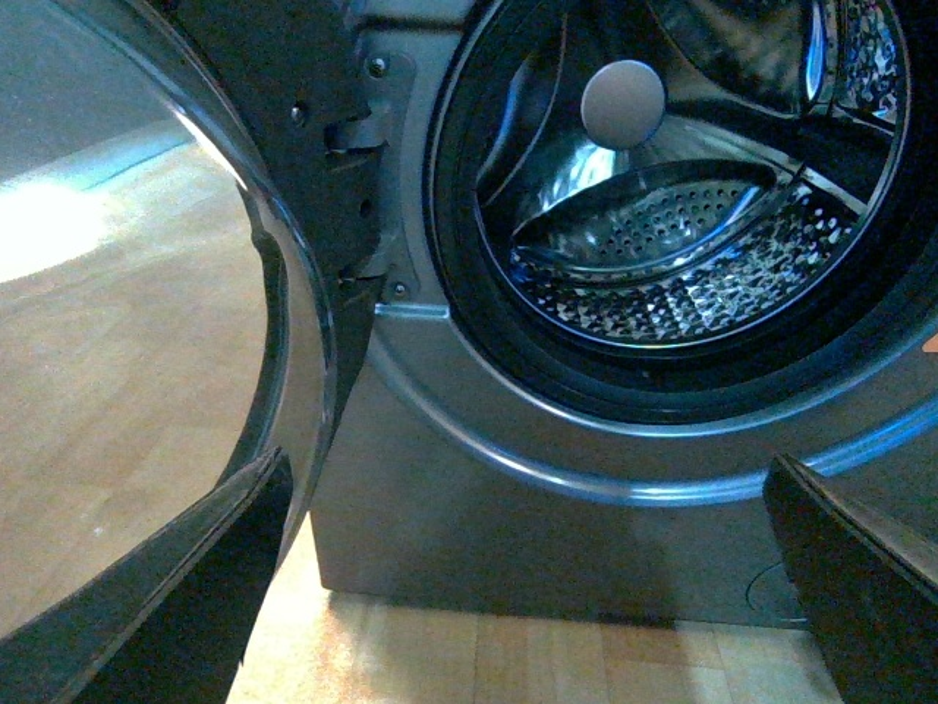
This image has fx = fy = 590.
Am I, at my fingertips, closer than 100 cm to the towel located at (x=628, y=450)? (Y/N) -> not visible
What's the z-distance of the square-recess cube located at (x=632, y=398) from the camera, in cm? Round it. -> not in the image
